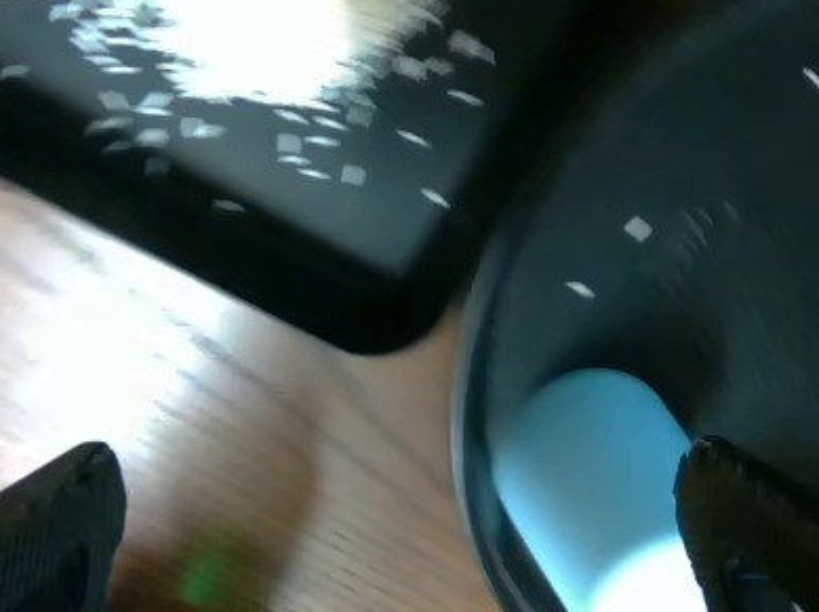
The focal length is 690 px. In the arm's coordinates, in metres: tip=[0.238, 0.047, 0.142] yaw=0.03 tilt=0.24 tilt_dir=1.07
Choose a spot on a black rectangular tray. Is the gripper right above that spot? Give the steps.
Black rectangular tray: at (348, 255)
Spot straight below the gripper: (348, 224)
Offset right in the picture ≈ 0.000 m
Offset up in the picture ≈ -0.011 m
Picture right, in the arm's axes = (cos(yaw), sin(yaw)) = (cos(0.03), sin(0.03)) = (1.000, 0.030)
Picture up, in the arm's axes = (-sin(yaw), cos(yaw)) = (-0.030, 1.000)
Move = offset right × picture right + offset up × picture up = 0.000 × (1.000, 0.030) + (-0.011) × (-0.030, 1.000) = (0.000, -0.011) m
Goal = tip + move = (0.238, 0.047) + (0.000, -0.011) = (0.238, 0.036) m
Length of the move = √(0.000² + (-0.011)²) = 0.011 m
Lined up (within 0.02 m)? 0.011 < 0.02, so yes
